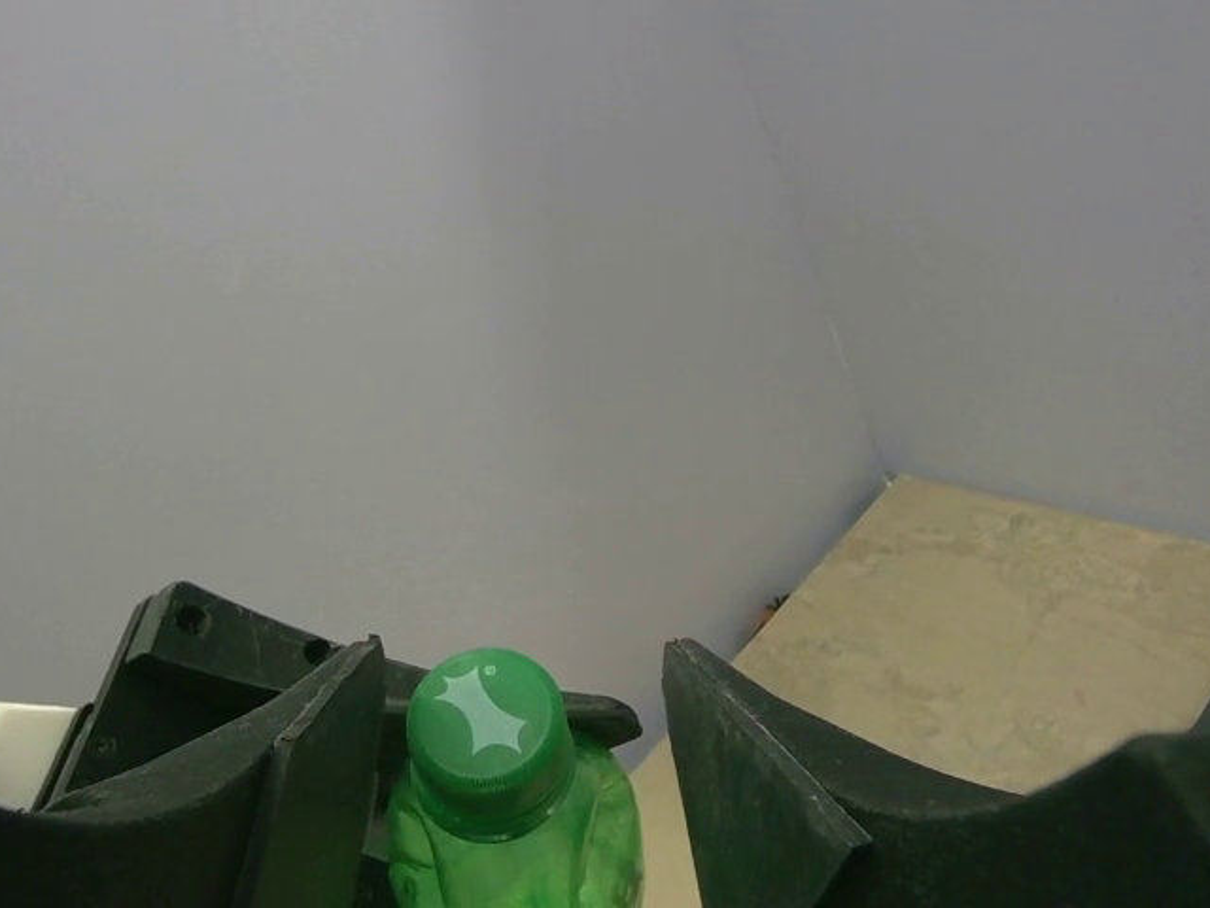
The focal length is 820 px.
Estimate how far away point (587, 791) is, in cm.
16.6
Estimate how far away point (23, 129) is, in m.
0.489
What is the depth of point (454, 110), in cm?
62.1
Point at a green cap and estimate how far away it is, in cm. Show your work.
Pixel: (484, 723)
Opposite edges: (469, 653), (508, 836)
Apparent size = sqrt((508 - 469)**2 + (836 - 653)**2) = 187 px
Actual size ~ 3.3 cm
Depth = focal length * actual size / apparent size = 820 * 3.3 / 187 = 14.5 cm
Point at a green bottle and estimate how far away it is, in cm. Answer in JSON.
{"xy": [513, 812], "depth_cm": 14.7}
